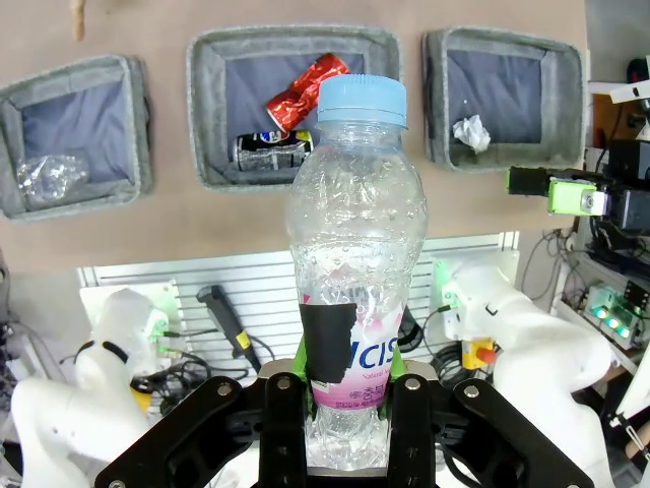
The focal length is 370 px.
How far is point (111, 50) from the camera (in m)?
0.445
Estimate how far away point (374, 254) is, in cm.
10.4
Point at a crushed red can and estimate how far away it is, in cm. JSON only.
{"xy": [291, 106], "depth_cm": 47.5}
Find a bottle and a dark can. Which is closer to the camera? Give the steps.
Bottle: at (358, 218), depth: about 10.4 cm
Dark can: at (267, 151), depth: about 49.6 cm
Compare the depths: 10.4 < 49.6
Answer: bottle
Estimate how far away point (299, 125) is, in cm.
53.3
